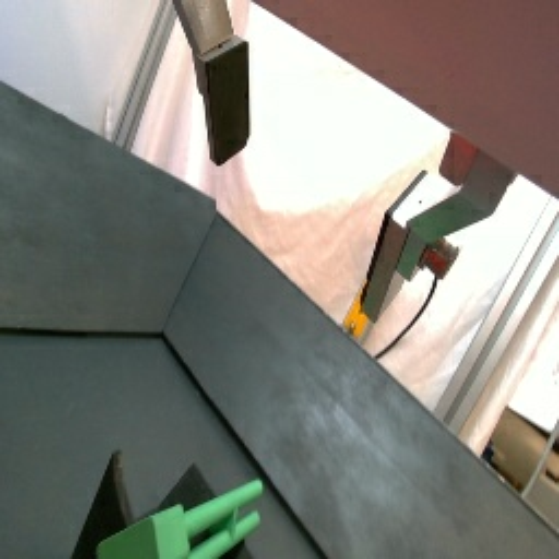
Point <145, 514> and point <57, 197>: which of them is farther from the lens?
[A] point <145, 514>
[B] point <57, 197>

B

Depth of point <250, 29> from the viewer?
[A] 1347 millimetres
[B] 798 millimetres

B

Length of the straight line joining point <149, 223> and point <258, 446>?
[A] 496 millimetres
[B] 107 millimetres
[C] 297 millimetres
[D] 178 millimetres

C

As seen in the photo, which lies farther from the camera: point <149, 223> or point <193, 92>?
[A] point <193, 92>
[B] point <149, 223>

A

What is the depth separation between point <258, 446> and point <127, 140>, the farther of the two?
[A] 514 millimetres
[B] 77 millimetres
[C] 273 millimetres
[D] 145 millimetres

A

